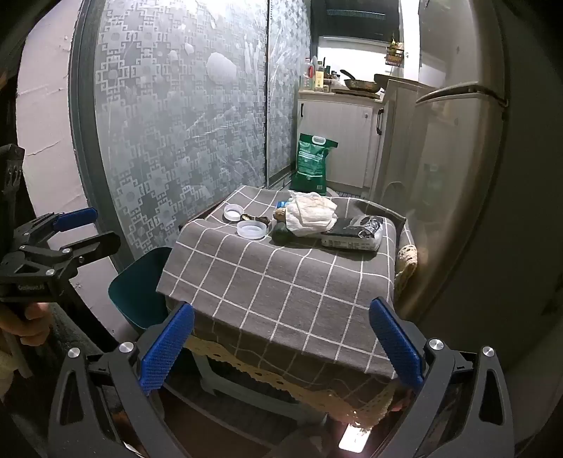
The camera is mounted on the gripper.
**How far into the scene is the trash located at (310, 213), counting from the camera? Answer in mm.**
272

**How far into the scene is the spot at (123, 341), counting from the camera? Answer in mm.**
482

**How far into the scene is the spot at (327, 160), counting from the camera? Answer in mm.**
1483

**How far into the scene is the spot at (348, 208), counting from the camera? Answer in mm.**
324

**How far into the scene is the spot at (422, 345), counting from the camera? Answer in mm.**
66

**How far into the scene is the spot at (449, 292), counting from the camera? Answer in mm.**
211

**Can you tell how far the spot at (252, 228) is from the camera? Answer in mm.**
299

